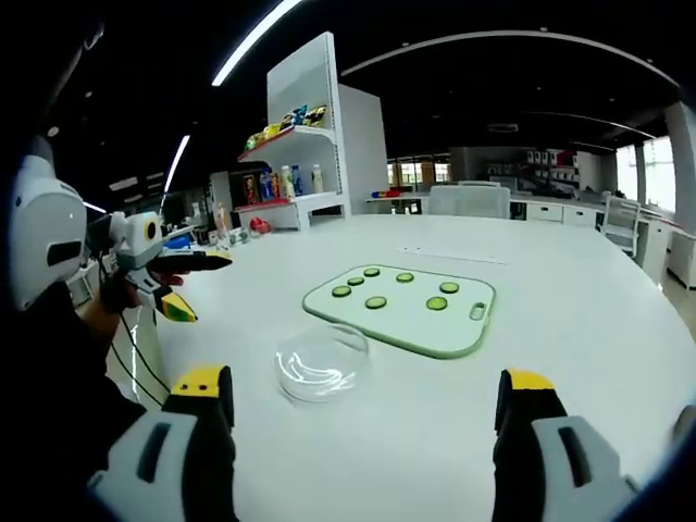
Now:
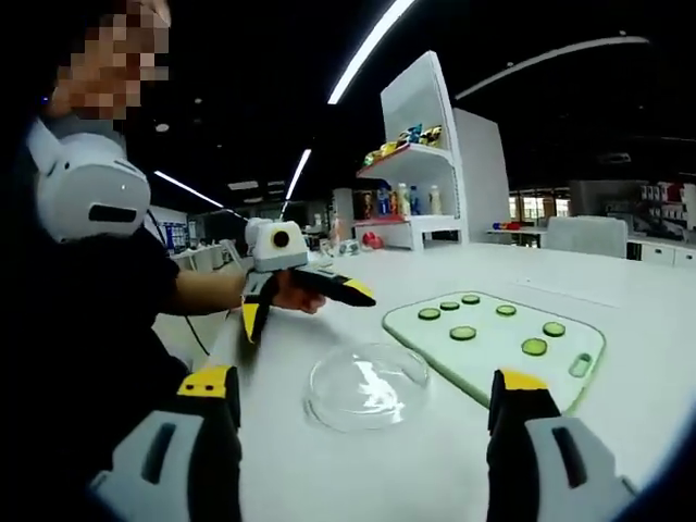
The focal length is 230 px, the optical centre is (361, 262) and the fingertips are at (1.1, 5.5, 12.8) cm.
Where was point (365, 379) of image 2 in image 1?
[319, 357]
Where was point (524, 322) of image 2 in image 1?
[423, 285]
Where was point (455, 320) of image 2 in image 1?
[365, 292]
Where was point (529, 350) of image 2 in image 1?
[433, 307]
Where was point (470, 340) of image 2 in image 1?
[383, 307]
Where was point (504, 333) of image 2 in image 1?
[408, 296]
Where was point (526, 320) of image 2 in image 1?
[424, 283]
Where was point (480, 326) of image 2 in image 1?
[387, 294]
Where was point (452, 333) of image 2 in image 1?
[367, 304]
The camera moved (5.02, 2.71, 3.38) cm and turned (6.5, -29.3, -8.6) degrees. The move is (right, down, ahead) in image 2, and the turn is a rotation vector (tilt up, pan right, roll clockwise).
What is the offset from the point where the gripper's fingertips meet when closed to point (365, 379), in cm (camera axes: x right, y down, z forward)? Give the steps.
Same point in image 1: (319, 357)
Lens distortion: too large to triangulate
Depth: about 19.8 cm
Right of the camera: about 0.4 cm
Down from the camera: about 11.2 cm
From the fingertips = (right, down, depth) - fingertips = (0.4, 11.2, 19.8) - (1.1, 5.5, 12.8) = (-0.7, 5.7, 7.0) cm
Between the fingers? no
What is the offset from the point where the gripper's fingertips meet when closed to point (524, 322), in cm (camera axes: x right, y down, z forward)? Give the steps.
Same point in image 1: (423, 285)
Lens distortion: too large to triangulate
Depth: about 24.0 cm
Right of the camera: about 21.6 cm
Down from the camera: about 8.0 cm
From the fingertips = (right, down, depth) - fingertips = (21.6, 8.0, 24.0) - (1.1, 5.5, 12.8) = (20.5, 2.5, 11.2) cm
Between the fingers? no
